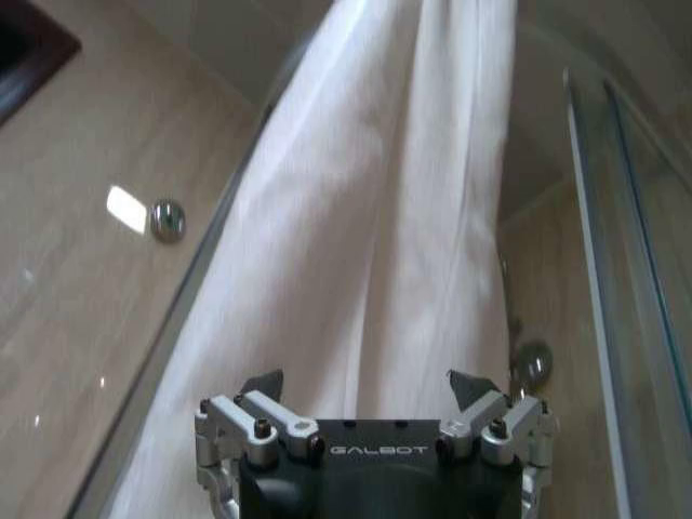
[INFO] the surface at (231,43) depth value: 111 centimeters
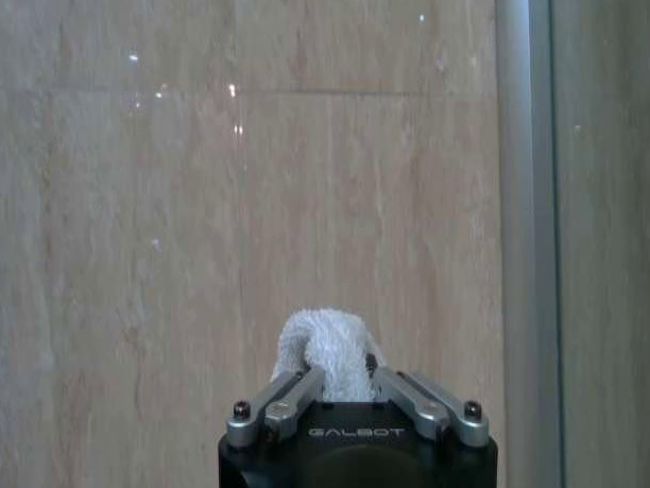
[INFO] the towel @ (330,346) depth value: 17 centimeters
